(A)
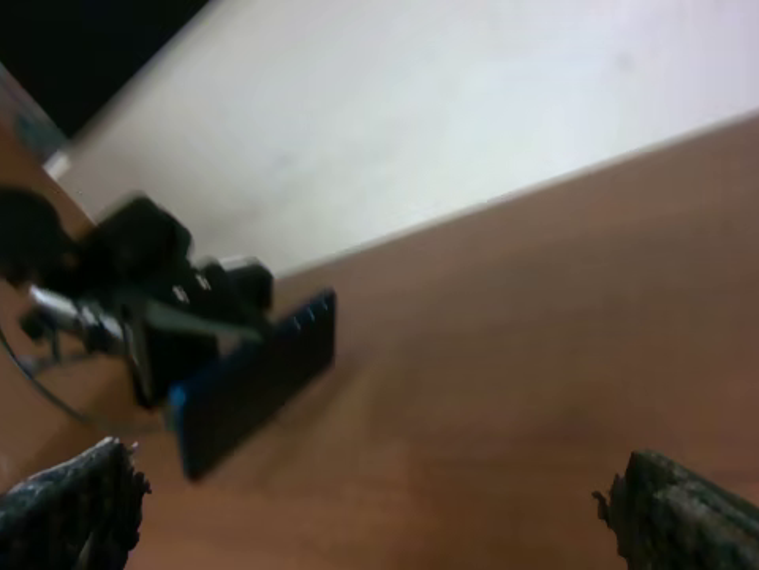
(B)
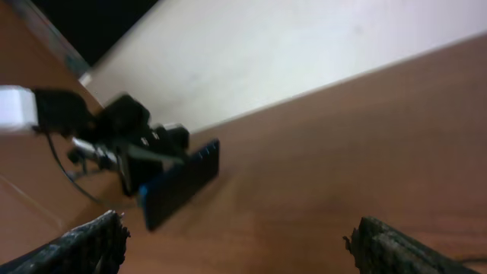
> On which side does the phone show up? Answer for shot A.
left
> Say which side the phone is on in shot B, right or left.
left
